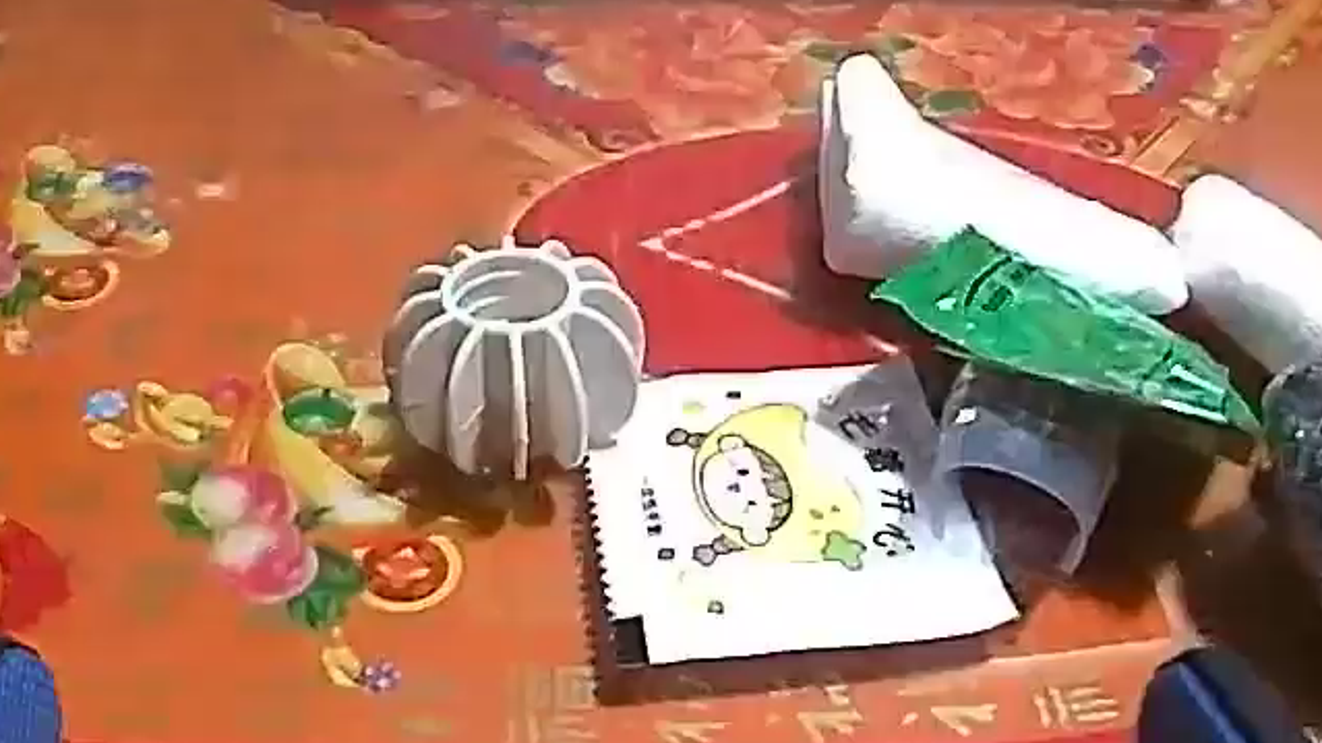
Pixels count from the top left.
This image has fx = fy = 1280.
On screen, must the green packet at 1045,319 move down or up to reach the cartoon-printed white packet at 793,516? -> down
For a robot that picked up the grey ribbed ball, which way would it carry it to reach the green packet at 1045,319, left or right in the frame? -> right
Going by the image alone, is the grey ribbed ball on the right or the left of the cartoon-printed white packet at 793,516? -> left
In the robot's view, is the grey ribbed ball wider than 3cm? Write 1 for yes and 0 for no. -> 1
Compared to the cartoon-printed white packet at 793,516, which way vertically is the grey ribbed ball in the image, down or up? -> up
